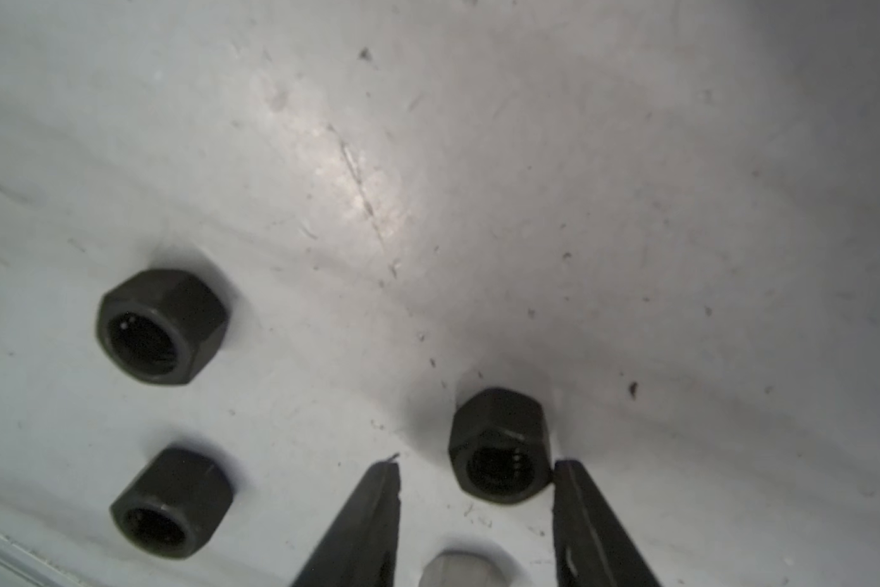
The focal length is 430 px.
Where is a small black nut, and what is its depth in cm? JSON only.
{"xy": [169, 509], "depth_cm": 10.2}
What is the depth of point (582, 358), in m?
0.088
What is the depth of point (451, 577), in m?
0.114
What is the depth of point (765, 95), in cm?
6.6
